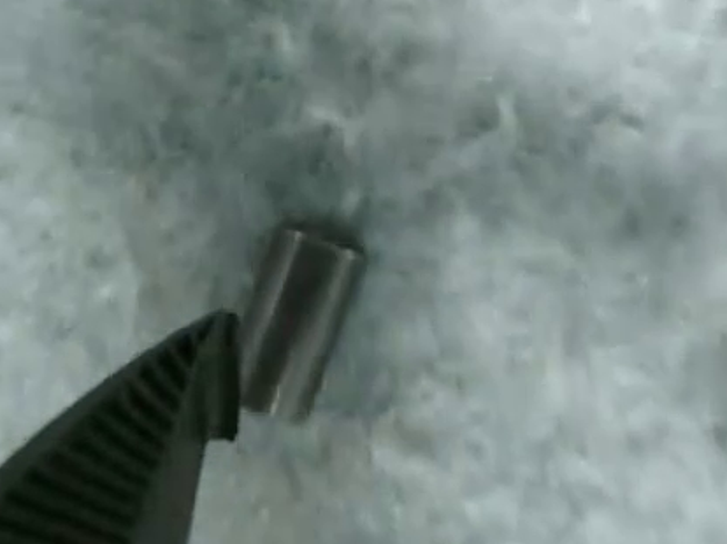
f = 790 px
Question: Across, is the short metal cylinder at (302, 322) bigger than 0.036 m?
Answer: No

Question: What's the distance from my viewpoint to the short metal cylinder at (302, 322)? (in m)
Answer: 0.142 m

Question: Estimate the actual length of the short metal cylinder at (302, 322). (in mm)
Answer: 34 mm

